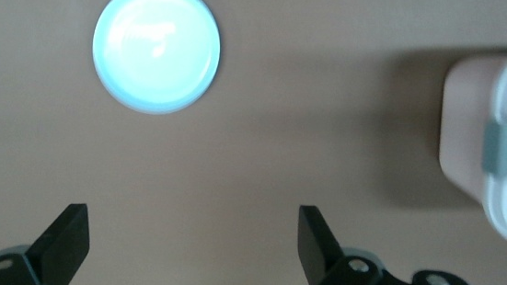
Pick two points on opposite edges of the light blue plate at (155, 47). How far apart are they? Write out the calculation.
Real size: about 18.6 cm
Edges: (92, 47), (220, 47)
Size in the image = 220 - 92 = 128 px
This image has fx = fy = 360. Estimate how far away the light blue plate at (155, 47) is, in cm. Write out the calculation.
Distance from the camera = focal length * real size / size in the image = 360 * 18.6 / 128 = 52.3 cm
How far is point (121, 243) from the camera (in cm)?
57.9
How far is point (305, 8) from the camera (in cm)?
52.4
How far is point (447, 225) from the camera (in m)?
0.57
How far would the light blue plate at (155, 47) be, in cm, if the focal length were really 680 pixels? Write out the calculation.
Distance from the camera = focal length * real size / size in the image = 680 * 18.6 / 128 = 98.8 cm
